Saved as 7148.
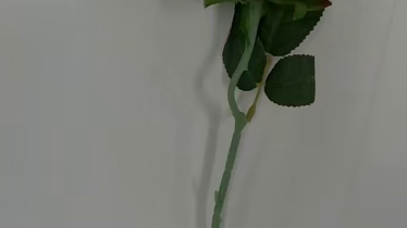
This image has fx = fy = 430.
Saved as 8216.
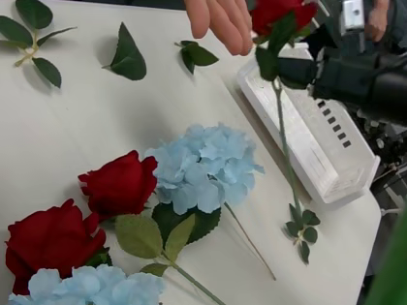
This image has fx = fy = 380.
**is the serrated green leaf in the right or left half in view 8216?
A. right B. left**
B

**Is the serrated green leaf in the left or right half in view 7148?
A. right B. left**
A

